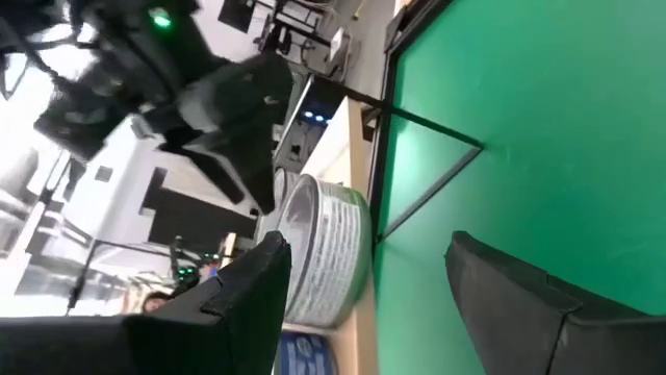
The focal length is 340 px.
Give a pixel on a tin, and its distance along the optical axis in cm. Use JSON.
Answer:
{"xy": [328, 250], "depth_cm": 17.2}

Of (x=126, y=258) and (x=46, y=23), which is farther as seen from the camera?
(x=126, y=258)

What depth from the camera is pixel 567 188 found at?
240 millimetres

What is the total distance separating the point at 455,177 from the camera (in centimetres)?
36.1

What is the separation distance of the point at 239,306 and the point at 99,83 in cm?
17.5

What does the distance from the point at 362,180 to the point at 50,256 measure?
169.67 inches

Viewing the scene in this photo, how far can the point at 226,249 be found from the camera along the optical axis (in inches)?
115.29

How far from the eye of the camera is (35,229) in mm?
3300

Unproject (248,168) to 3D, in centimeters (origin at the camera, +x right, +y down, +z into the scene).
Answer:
(-5.7, -1.5, 22.0)

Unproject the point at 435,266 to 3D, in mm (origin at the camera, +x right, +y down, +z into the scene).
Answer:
(104, 79, 352)

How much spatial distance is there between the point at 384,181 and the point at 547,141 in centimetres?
26.7

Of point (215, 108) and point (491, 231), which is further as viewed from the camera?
point (491, 231)

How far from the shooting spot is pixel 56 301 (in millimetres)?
3321

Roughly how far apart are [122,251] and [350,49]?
3.43 metres

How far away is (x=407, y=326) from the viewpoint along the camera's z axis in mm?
368

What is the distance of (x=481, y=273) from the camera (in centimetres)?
8.3

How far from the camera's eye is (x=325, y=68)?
4115 mm

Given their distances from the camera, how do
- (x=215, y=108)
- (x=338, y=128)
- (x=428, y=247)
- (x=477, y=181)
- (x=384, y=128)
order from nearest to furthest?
(x=215, y=108)
(x=338, y=128)
(x=477, y=181)
(x=428, y=247)
(x=384, y=128)
